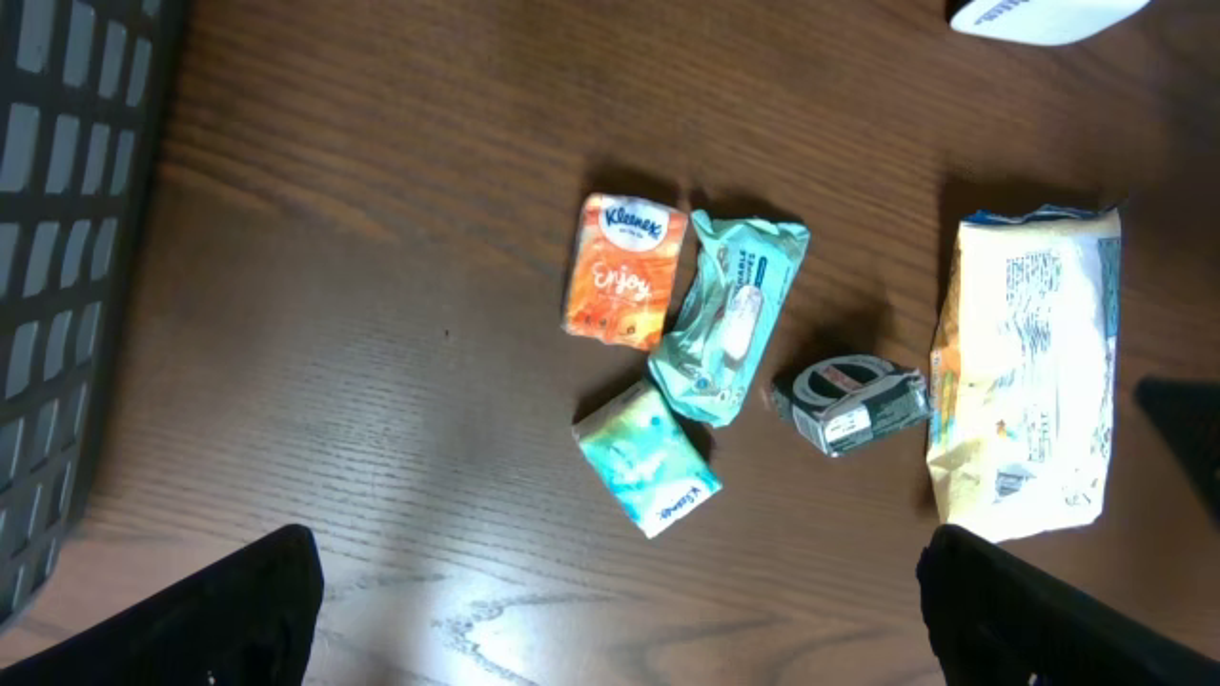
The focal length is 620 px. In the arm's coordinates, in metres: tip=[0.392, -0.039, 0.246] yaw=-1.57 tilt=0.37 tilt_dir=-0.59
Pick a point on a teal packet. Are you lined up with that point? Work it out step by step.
Teal packet: at (706, 359)
Where the gripper would land: (514, 335)
Gap right in the image ≈ 0.098 m
Gap up in the image ≈ -0.009 m
Image right, in the arm's axes = (cos(yaw), sin(yaw)) = (cos(-1.57), sin(-1.57)) = (0.001, -1.000)
Image up, in the arm's axes = (-sin(yaw), cos(yaw)) = (1.000, 0.001)
Move = gap right · image right + gap up · image up = 0.098 · (0.001, -1.000) + (-0.009) · (1.000, 0.001) = (-0.009, -0.098) m
Goal = tip + move = (0.392, -0.039) + (-0.009, -0.098) = (0.383, -0.137) m
Length of the move = √((-0.009)² + (-0.098)²) = 0.098 m
Lined up (within 0.02 m)? 0.098 ≥ 0.02, so no
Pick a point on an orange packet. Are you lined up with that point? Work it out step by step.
Orange packet: at (633, 229)
Where the gripper would land: (514, 335)
Gap right in the image ≈ 0.058 m
Gap up in the image ≈ 0.058 m
Image right, in the arm's axes = (cos(yaw), sin(yaw)) = (cos(-1.57), sin(-1.57)) = (0.001, -1.000)
Image up, in the arm's axes = (-sin(yaw), cos(yaw)) = (1.000, 0.001)
Move = gap right · image right + gap up · image up = 0.058 · (0.001, -1.000) + 0.058 · (1.000, 0.001) = (0.058, -0.058) m
Goal = tip + move = (0.392, -0.039) + (0.058, -0.058) = (0.450, -0.097) m
Length of the move = √(0.058² + (-0.058)²) = 0.082 m
Lined up (within 0.02 m)? 0.082 ≥ 0.02, so no
